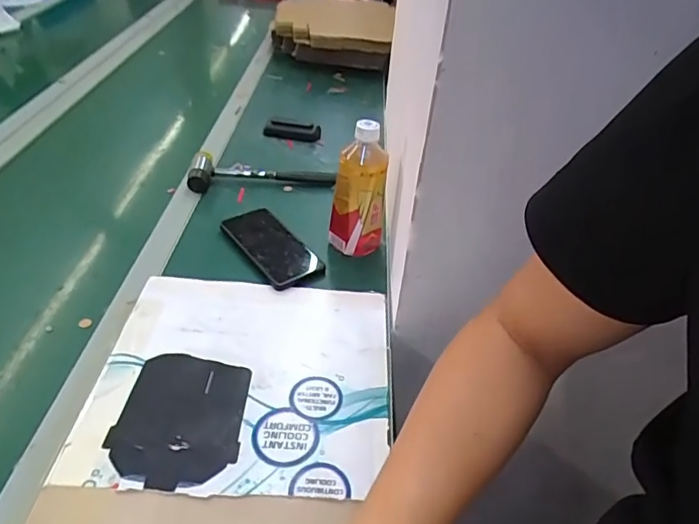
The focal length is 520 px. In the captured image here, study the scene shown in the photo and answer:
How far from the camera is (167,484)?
1.531 ft

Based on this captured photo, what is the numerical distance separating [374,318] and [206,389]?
0.215 meters

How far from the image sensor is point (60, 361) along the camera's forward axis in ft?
1.926

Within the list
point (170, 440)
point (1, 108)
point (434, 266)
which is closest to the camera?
point (170, 440)

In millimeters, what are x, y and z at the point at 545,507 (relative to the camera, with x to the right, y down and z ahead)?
(321, 402, 850)

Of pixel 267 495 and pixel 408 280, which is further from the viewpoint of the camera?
pixel 408 280

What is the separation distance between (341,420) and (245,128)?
2.080 feet

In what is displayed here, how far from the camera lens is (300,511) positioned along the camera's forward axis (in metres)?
0.454

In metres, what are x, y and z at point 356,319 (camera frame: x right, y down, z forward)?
(0.008, 0.071, 0.643)

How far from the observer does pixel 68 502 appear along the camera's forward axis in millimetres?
452

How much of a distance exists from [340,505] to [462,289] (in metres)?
0.264

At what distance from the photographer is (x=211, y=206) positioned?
31.93 inches

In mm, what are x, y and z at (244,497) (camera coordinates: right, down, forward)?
(-93, 208, 462)

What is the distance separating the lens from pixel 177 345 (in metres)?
0.592

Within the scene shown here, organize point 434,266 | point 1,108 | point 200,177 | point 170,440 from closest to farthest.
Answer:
point 170,440
point 434,266
point 200,177
point 1,108

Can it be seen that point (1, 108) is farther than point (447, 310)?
Yes

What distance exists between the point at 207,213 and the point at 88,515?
1.471 ft

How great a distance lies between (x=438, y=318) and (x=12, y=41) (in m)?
1.443

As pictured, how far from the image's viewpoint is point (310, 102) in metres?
1.206

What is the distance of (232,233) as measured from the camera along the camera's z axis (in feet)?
2.417

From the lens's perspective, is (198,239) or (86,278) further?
(198,239)

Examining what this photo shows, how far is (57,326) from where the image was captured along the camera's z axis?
0.613 metres

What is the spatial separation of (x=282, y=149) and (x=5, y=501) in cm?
67.1
